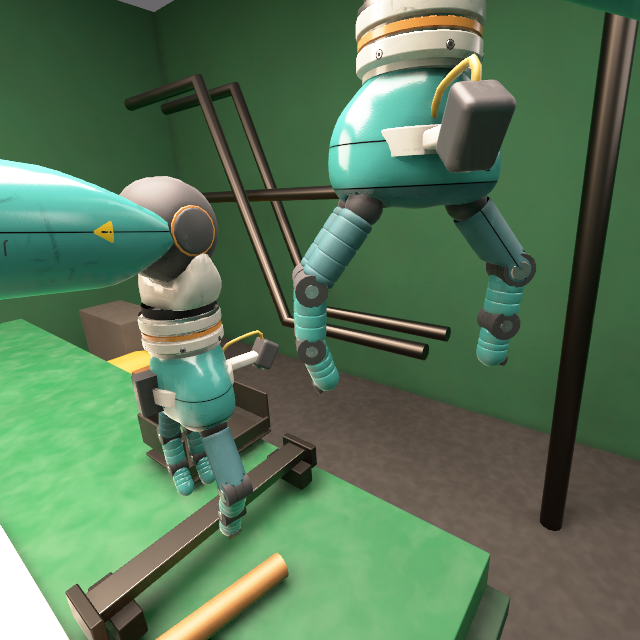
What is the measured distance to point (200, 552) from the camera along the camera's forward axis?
487 millimetres

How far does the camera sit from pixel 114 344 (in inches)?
87.60

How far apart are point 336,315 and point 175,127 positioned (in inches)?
93.04

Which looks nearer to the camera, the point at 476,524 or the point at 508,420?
the point at 476,524

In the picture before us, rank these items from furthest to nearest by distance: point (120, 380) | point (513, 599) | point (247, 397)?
point (513, 599) → point (120, 380) → point (247, 397)

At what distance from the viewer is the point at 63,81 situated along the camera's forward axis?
7.891 ft

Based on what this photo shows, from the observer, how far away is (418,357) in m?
1.123

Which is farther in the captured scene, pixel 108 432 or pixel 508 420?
pixel 508 420

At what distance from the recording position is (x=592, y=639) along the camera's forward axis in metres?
1.031

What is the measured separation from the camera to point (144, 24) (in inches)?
106.88

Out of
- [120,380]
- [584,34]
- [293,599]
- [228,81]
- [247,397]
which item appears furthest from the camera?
[228,81]

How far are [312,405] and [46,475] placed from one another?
1.643m

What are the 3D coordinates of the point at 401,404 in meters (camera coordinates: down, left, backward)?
(0.472, -0.455, -2.178)

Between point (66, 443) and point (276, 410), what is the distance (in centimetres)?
150.4

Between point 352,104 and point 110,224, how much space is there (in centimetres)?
14.2

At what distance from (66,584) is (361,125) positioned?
22.72 inches

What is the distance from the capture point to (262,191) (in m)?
1.440

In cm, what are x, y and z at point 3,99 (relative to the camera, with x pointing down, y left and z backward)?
(-124.5, 178.8, -220.1)

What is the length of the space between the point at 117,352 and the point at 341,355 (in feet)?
4.395

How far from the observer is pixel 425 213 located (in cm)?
193.7

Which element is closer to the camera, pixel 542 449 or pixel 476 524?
pixel 476 524

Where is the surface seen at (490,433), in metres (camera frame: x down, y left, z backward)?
(0.550, -0.827, -1.890)

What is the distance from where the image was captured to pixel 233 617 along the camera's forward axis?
1.311 feet
